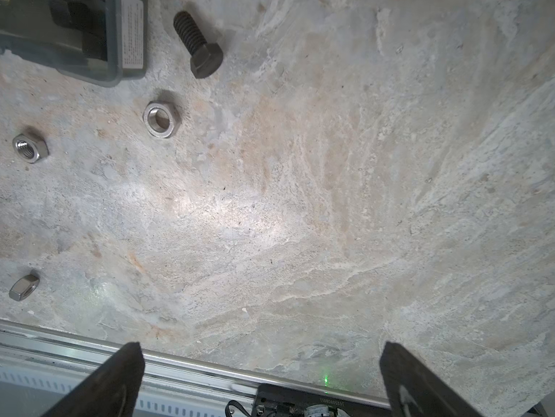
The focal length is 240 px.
Quick one: in the image, is the black screw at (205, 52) down or up from the silver nut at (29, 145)? Answer: up
Quick one: in the image, is the black screw right of the silver nut or left of it? Answer: right
Would moving the gripper ahead by 9.6 centimetres leave its fingertips short of the silver nut? Yes or no? Answer: Yes
